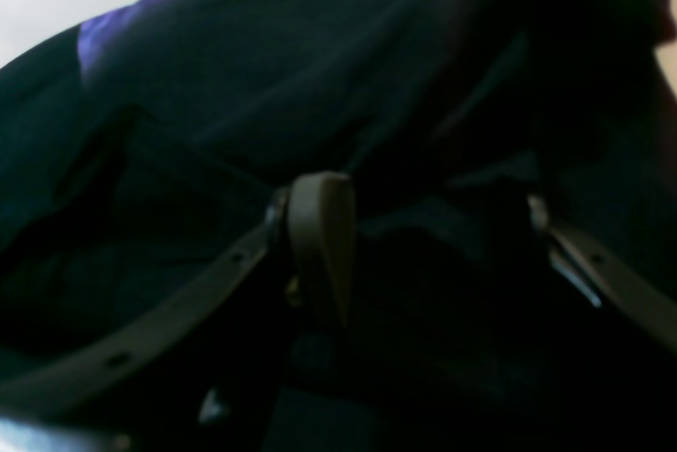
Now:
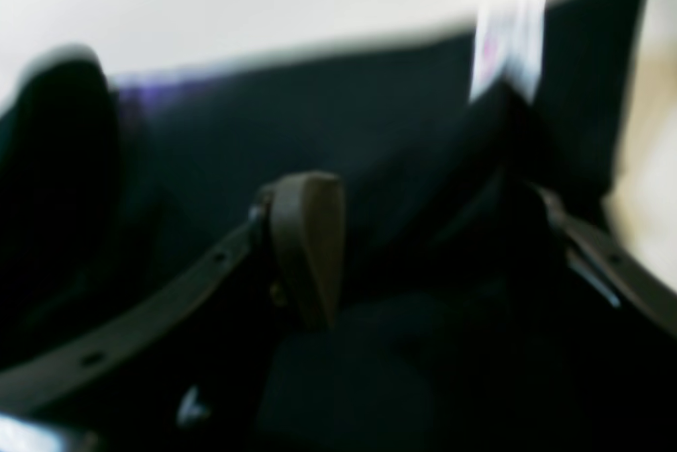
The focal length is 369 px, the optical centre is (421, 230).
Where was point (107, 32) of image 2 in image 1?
out of view
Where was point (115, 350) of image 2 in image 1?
on the gripper
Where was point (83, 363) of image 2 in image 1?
on the gripper
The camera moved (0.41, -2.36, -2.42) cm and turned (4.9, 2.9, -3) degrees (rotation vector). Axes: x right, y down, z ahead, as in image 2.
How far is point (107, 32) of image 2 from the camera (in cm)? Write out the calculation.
Same point in image 1: out of view, so can't triangulate
Depth ≈ 25.1 cm
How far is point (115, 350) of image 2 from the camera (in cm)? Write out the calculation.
Same point in image 1: it moves with the camera, so can't triangulate
Depth ≈ 5.5 cm
